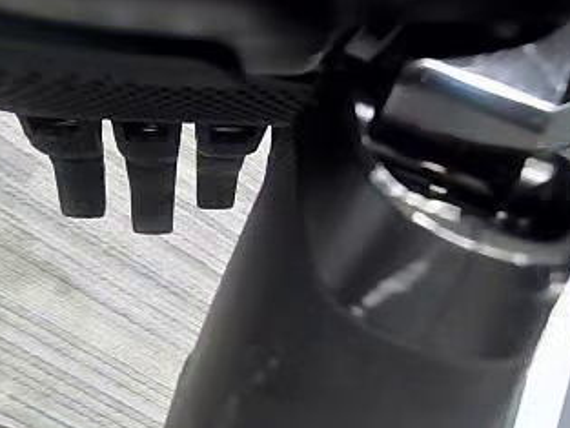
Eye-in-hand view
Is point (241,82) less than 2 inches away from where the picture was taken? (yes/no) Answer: no
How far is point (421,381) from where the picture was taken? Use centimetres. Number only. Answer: 6.4
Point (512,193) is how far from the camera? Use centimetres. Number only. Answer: 6.5
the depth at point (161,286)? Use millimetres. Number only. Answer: 596
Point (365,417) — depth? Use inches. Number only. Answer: 2.6
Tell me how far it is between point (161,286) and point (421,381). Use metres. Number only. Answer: 0.556
